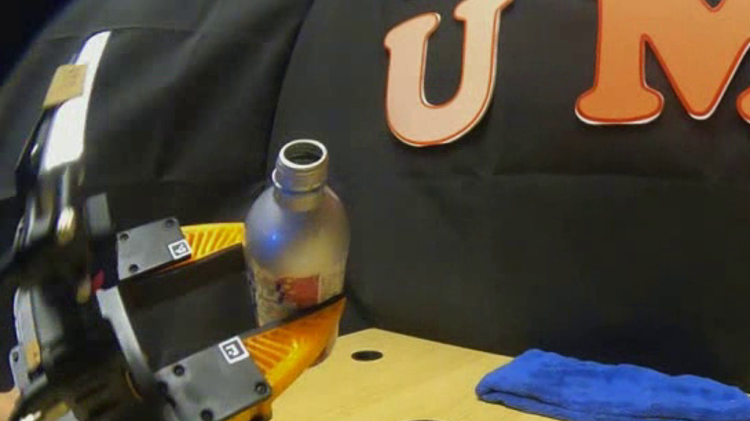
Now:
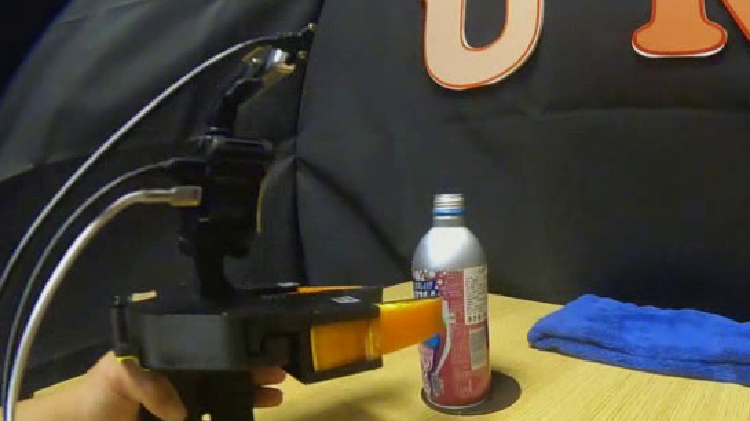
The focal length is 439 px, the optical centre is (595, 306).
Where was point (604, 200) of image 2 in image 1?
[547, 260]
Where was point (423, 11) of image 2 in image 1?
[386, 61]
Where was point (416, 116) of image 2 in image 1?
[377, 169]
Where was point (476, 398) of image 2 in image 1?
out of view
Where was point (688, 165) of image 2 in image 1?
[624, 229]
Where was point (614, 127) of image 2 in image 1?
[557, 191]
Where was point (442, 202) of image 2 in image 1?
moved
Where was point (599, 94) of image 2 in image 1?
[543, 159]
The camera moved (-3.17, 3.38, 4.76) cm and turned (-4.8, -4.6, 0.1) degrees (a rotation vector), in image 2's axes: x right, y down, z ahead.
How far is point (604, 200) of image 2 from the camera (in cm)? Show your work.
In image 1: (547, 260)
Lens distortion: too large to triangulate
Depth ~ 57.6 cm
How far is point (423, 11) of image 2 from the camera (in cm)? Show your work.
In image 1: (386, 61)
Lens distortion: too large to triangulate
Depth ~ 55.8 cm
